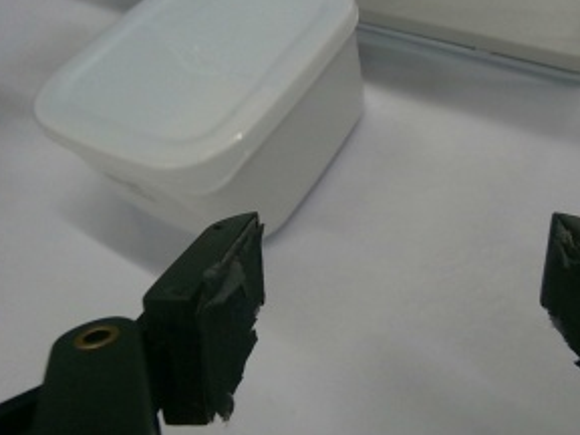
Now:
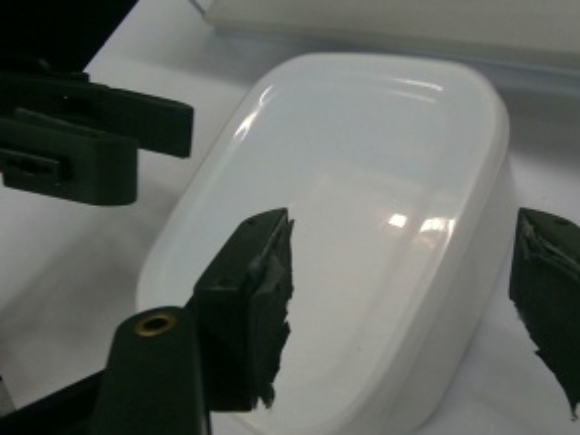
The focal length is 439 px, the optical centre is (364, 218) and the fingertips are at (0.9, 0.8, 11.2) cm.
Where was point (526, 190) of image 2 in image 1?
[372, 103]
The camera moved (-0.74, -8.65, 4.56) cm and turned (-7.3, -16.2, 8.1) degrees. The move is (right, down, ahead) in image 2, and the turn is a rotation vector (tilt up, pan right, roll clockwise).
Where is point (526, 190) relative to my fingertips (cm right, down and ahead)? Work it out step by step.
Same point in image 1: (372, 103)
Lens distortion: small
Without the rotation = (372, 103) rotated by (7.3, 16.2, -8.1) degrees = (481, 25)
Disparity in y = 25 - 190 = -165 px
Pixels from centre = 25 - 218 = -193 px
Depth = (focal length * move down - pixels from centre * move ahead) / disparity = (439 * (-8.65) - (-193) * 4.56) / (-165) = (-3797.35 - (-880.08)) / (-165) = -2917.27 / (-165) = 17.7 cm
Right of the camera = (x - centre x) * depth / focal length = (526 - 364) * 17.7 / 439 = 6.5 cm
Down from the camera = (y - centre y) * depth / focal length = (190 - 218) * 17.7 / 439 = -1.1 cm
From the fingertips = (right, down, depth) - fingertips = (6.5, -1.1, 17.7) - (0.9, 0.8, 11.2) = (5.6, -1.9, 6.5) cm
Is that point where the fingertips would close? no
